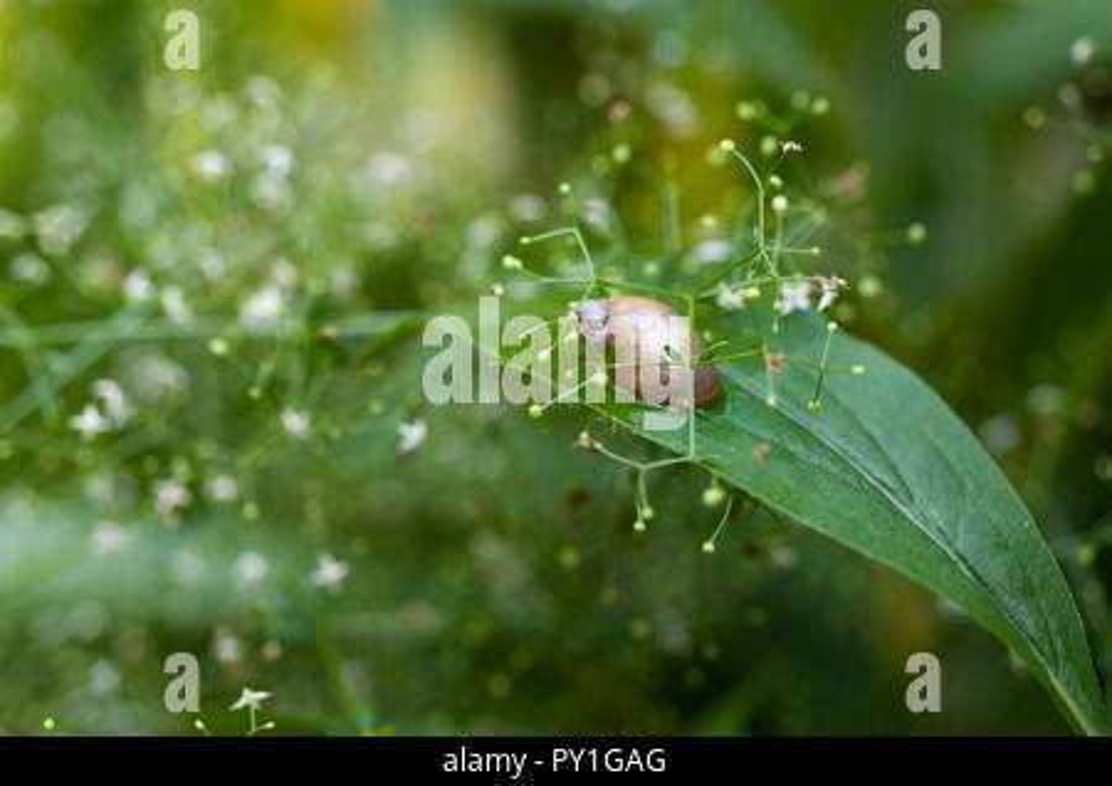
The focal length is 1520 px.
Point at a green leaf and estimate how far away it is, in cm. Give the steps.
Pixel: (898, 493)
Edges: (715, 334), (1105, 720)
Span in pixels = sqrt((1105 - 715)^2 + (720 - 334)^2) = 549 px
Physical span ≈ 4.7 cm
Distance from the camera = focal length * physical span / span in pixels = 1520 * 4.7 / 549 = 13.0 cm
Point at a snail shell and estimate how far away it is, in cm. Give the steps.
Pixel: (646, 349)
Edges: (574, 302), (715, 399)
Span in pixels = sqrt((715 - 574)^2 + (399 - 302)^2) = 171 px
Physical span ≈ 1.5 cm
Distance from the camera = focal length * physical span / span in pixels = 1520 * 1.5 / 171 = 13.3 cm
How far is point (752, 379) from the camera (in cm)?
13.9
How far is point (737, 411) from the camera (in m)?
0.14
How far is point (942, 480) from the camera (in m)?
0.13
